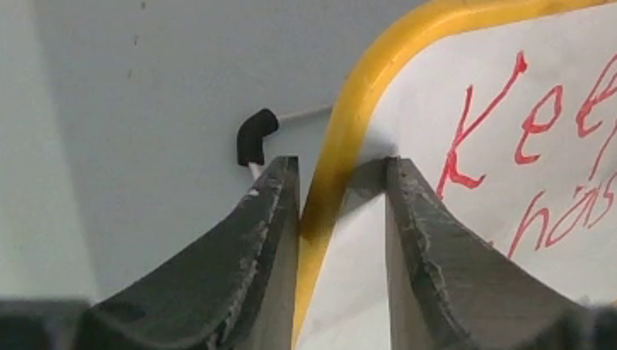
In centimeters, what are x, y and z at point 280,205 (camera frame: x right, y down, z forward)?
(-0.4, 0.4, 11.6)

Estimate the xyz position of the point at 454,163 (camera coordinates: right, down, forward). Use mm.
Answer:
(34, -3, 169)

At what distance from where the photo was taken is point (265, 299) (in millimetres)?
86

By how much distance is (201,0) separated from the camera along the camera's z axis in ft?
1.009

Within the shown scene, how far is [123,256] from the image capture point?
0.272 metres

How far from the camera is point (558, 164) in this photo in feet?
0.702

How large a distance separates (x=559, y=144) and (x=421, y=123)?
7.3 centimetres

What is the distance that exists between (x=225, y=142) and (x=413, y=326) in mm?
221

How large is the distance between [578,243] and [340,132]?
0.570 ft

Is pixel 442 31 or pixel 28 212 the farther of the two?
pixel 28 212

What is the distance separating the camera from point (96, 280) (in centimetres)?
26.6

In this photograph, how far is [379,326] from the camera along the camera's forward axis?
20.0 centimetres

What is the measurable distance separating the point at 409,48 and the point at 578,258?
191 mm

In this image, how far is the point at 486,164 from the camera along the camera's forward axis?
0.181 m

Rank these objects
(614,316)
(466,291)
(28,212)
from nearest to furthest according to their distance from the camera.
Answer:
(614,316) < (466,291) < (28,212)

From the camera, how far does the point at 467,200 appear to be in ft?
0.613

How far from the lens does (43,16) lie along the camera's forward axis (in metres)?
0.268

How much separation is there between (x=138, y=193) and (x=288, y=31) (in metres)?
0.103

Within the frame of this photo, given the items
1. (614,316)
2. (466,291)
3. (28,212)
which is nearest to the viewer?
(614,316)

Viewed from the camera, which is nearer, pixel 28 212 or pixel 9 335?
pixel 9 335

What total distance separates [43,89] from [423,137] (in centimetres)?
16.5

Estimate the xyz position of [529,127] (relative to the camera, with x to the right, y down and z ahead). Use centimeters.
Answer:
(5.6, -1.2, 18.3)
